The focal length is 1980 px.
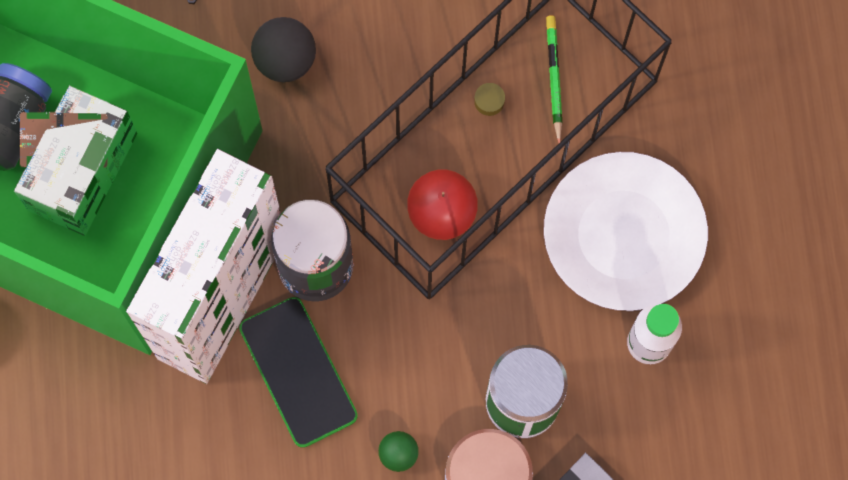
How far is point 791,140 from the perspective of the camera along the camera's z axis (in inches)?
80.49

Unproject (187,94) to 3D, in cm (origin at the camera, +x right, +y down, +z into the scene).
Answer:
(-23.9, -14.7, 199.9)

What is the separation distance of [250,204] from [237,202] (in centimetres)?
1.2

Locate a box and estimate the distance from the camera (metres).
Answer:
[209, 267], 1.773 metres

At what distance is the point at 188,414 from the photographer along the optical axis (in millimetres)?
1969

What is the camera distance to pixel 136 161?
2.03m

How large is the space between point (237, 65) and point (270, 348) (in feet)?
1.01

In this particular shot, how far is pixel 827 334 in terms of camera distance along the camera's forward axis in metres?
1.99

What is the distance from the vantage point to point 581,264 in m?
2.00

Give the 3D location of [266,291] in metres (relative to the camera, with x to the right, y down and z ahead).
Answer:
(-0.160, 0.052, 2.001)

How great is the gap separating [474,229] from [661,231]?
0.752ft

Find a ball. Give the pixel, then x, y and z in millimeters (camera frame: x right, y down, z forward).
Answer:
(398, 451), at (-25, 206, 1921)

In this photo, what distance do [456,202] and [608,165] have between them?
0.17 meters

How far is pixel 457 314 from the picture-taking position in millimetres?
1996

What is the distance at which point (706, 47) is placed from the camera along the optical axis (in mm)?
2069

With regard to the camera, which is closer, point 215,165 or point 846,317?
point 215,165

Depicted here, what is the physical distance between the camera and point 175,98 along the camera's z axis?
80.10 inches

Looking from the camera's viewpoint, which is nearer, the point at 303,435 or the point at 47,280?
the point at 47,280
